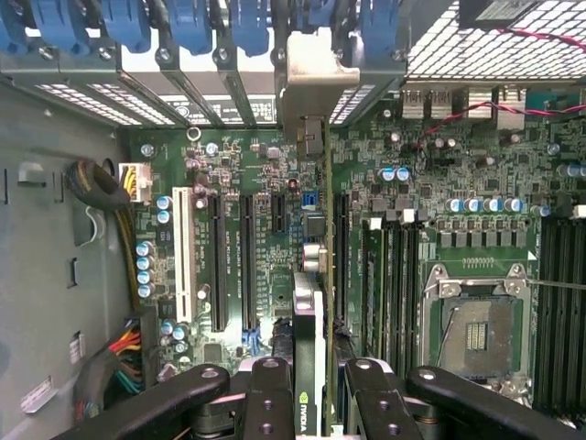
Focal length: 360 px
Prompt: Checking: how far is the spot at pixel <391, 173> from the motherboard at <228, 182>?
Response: Measured point to point, the spot at pixel <391, 173> and the motherboard at <228, 182> are 0.106 metres apart.

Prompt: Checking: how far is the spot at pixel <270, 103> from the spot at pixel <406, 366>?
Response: Measured point to point, the spot at pixel <270, 103> and the spot at pixel <406, 366> are 0.195 metres apart.

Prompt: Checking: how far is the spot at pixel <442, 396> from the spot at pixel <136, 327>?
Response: Measured point to point, the spot at pixel <442, 396> and the spot at pixel <136, 327> are 0.186 metres apart.

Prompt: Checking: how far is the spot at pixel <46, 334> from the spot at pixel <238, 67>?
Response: Measured point to point, the spot at pixel <46, 334> and the spot at pixel <238, 67> are 0.143 metres apart.

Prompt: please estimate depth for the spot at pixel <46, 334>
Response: The spot at pixel <46, 334> sits 0.160 metres from the camera.

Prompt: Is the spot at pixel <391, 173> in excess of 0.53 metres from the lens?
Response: No.

